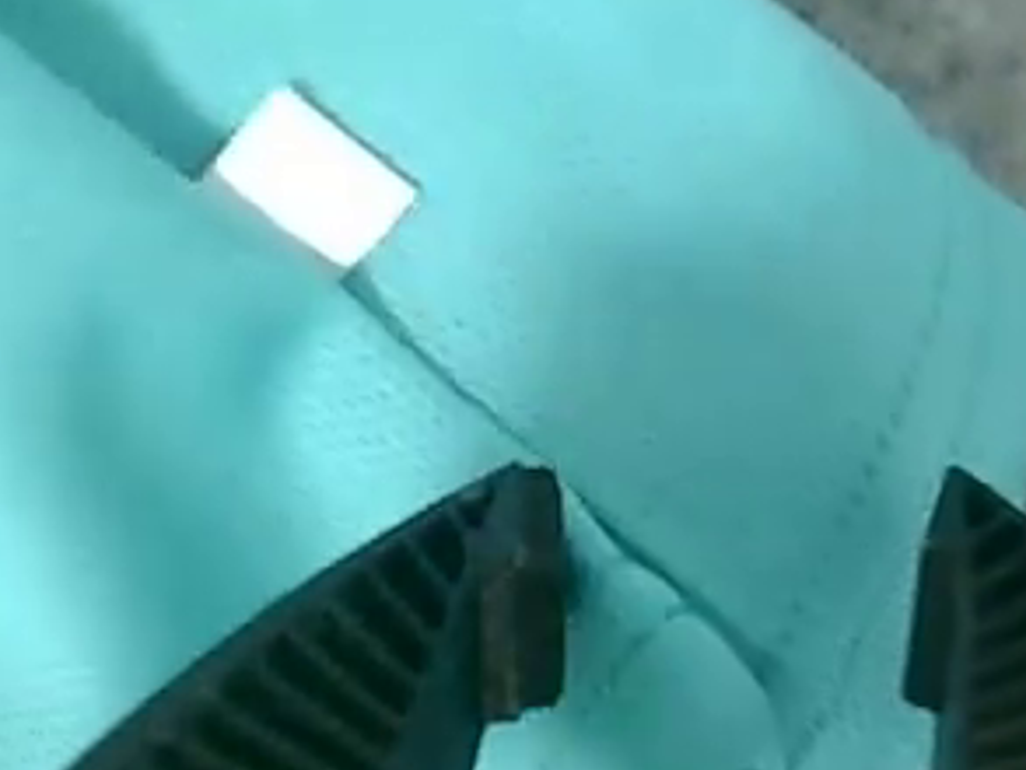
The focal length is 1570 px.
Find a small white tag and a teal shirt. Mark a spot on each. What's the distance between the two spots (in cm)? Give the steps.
Small white tag: pixel (313, 180), depth ≈ 12.4 cm
Teal shirt: pixel (47, 467), depth ≈ 12.0 cm
Offset in the image plane ≈ 2.9 cm
Depth offset = 12.4 - 12.0 = 0.4 cm
Distance = √(offset in the image plane² + depth offset²) = √(2.9² + 0.4²) = 2.9 cm
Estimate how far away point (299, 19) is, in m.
0.124
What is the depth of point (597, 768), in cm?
12.7
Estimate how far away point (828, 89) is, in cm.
12.9
